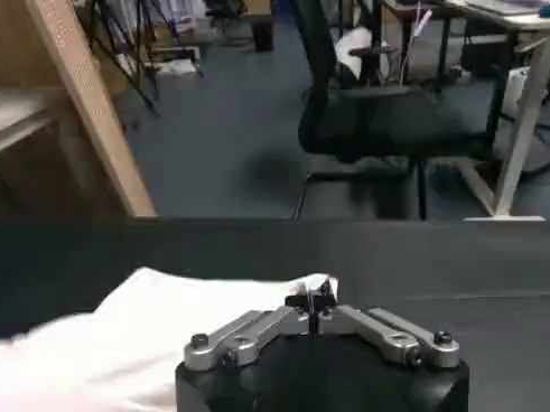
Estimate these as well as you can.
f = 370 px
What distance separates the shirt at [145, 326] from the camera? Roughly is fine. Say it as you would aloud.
Eleven inches.
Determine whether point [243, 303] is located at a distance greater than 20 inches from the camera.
No.
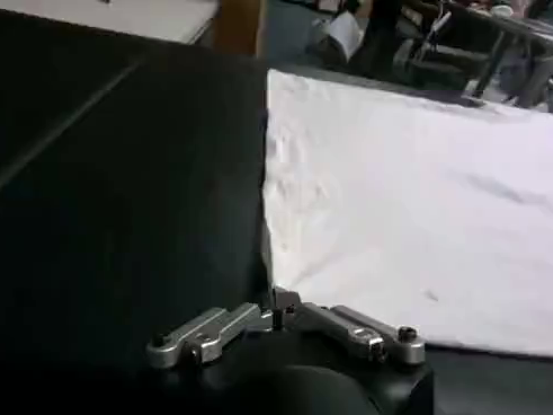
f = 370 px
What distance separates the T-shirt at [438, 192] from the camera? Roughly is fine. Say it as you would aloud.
Fifteen inches.
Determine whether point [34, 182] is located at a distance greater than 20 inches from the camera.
No.
